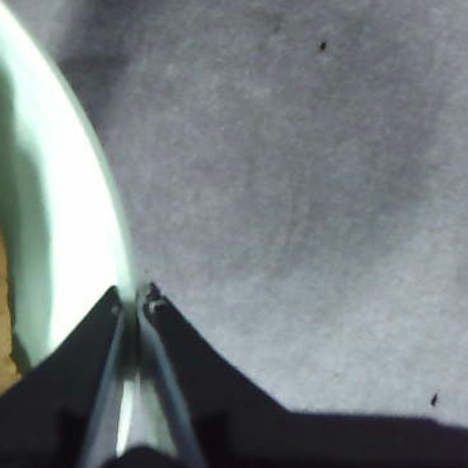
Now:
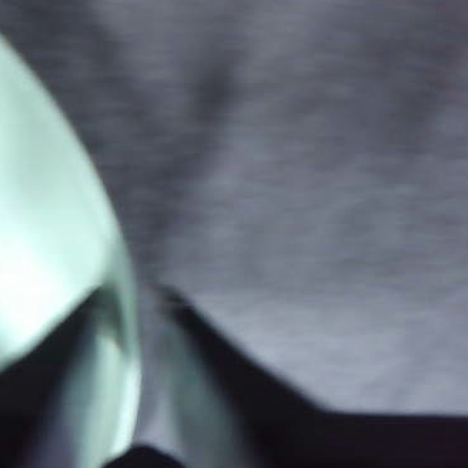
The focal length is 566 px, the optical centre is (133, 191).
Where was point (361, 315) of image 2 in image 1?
out of view
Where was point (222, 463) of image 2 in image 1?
on the gripper
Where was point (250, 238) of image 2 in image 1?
[464, 192]
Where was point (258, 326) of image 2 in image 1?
[462, 245]
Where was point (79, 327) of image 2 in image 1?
on the gripper
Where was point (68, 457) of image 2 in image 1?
on the gripper
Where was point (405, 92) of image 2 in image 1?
out of view
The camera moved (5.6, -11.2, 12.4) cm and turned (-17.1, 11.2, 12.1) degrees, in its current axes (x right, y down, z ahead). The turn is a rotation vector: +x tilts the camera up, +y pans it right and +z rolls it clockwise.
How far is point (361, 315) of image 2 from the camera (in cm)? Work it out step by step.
Same point in image 1: out of view, so can't triangulate
Estimated depth ≈ 13.5 cm
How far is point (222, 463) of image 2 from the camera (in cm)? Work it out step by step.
Same point in image 1: it moves with the camera, so can't triangulate
Estimated depth ≈ 8.0 cm
